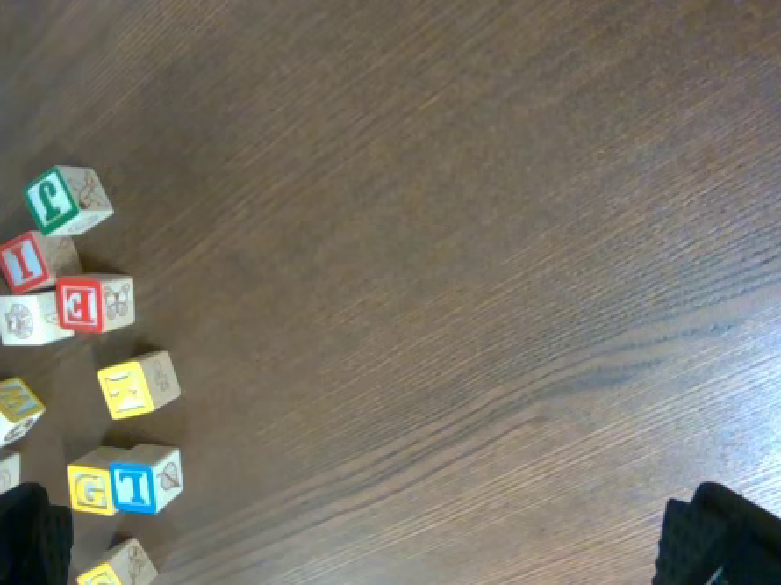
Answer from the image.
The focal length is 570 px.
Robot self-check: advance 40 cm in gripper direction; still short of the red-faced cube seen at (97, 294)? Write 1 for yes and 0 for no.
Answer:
0
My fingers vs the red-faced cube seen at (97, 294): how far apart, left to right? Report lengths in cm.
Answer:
left 13.6
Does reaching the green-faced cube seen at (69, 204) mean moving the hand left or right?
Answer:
left
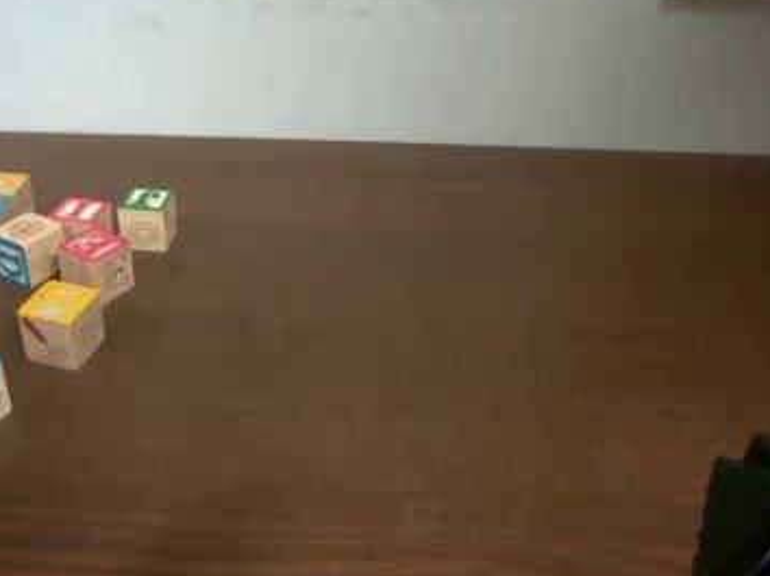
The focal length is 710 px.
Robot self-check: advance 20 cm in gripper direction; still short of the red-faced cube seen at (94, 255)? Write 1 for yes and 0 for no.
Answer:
1
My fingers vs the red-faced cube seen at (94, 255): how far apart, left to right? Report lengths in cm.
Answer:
left 11.8
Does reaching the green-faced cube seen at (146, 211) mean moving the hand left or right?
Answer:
left
